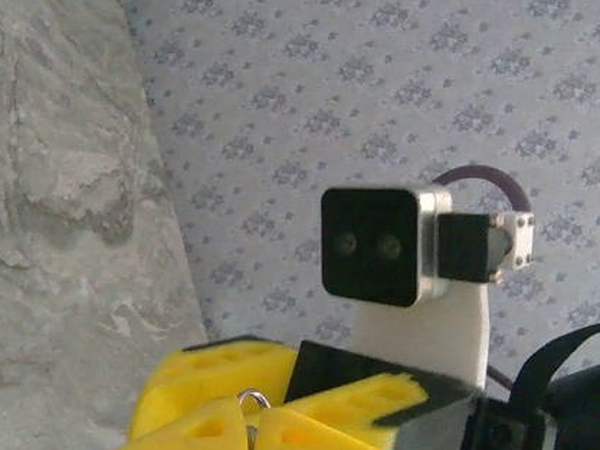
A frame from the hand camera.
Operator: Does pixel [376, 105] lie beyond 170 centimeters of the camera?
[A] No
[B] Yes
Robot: A
